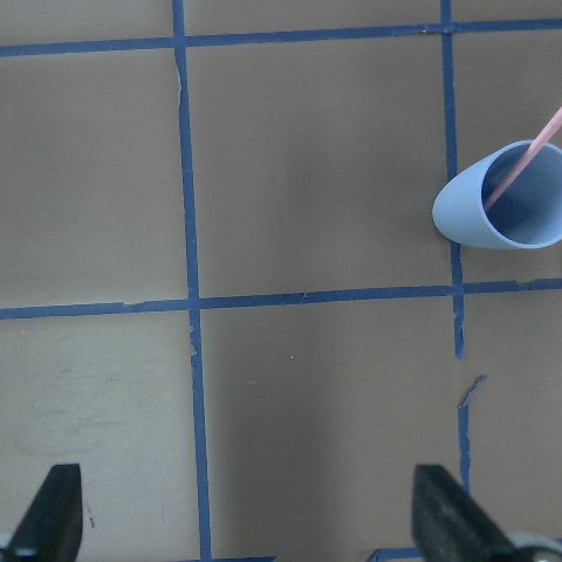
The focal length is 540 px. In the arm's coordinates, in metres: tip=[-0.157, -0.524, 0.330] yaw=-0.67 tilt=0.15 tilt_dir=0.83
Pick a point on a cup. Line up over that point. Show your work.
Cup: at (532, 217)
Going straight down, the gripper lands at: (214, 361)
Error right in the image ≈ 0.256 m
Error up in the image ≈ 0.116 m
Image right, in the arm's axes = (cos(yaw), sin(yaw)) = (cos(-0.67), sin(-0.67)) = (0.784, -0.621)
Image up, in the arm's axes = (-sin(yaw), cos(yaw)) = (0.621, 0.784)
Move = error right × image right + error up × image up = 0.256 × (0.784, -0.621) + 0.116 × (0.621, 0.784) = (0.273, -0.068) m
New position = tip + move = (-0.157, -0.524) + (0.273, -0.068) = (0.116, -0.592) m
Distance to move = √(0.273² + (-0.068)²) = 0.281 m
Lined up already (within 0.02 m)? 0.281 ≥ 0.02, so no
